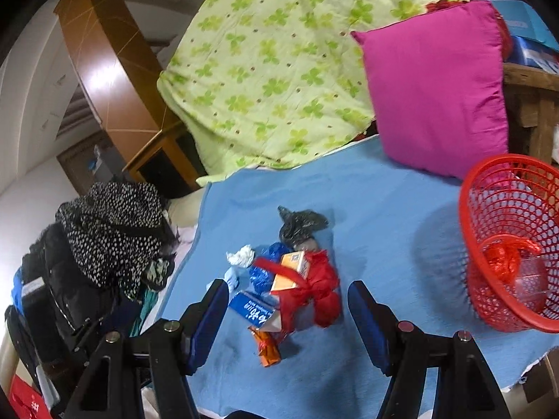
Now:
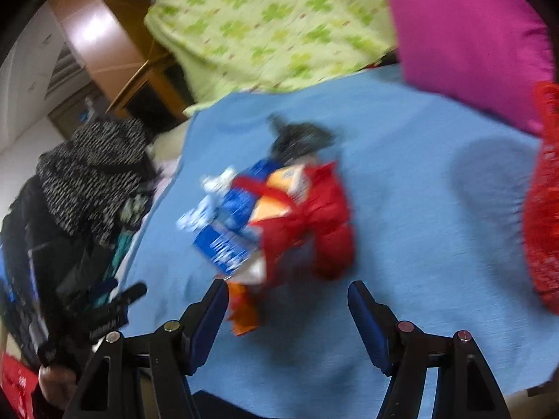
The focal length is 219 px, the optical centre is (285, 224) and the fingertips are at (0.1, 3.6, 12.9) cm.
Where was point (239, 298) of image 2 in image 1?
[264, 342]
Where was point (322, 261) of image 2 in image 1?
[319, 315]
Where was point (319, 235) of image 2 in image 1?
[317, 299]
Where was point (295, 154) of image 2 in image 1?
[300, 239]
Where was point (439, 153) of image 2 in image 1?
[405, 228]
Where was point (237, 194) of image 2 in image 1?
[259, 271]
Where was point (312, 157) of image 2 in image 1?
[312, 239]
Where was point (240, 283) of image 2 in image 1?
[265, 331]
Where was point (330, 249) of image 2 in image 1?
[324, 307]
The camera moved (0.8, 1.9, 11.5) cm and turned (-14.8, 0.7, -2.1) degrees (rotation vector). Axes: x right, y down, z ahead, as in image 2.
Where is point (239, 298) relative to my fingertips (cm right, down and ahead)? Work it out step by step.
Match in image 1: (264, 342)
Lens distortion: too large to triangulate
Estimated depth ≈ 21.4 cm
Right of the camera ≈ -4.9 cm
Down from the camera ≈ 7.7 cm
From the fingertips = (right, down, depth) − fingertips = (-4.9, 7.7, 21.4) − (0.1, 3.6, 12.9) = (-5.0, 4.1, 8.5) cm
Would the fingertips close on that exact spot? no
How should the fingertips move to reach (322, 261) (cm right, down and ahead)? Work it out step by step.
Match in image 1: (319, 315)
Lens distortion: too large to triangulate
Estimated depth ≈ 18.8 cm
Right of the camera = (x − centre x) × depth ÷ focal length = (322 − 285) × 18.8 ÷ 219 = 3.2 cm
Down from the camera = (y − centre y) × depth ÷ focal length = (261 − 224) × 18.8 ÷ 219 = 3.2 cm
From the fingertips = (right, down, depth) − fingertips = (3.2, 3.2, 18.8) − (0.1, 3.6, 12.9) = (3.1, -0.4, 5.9) cm
Would the fingertips close on that exact spot? no
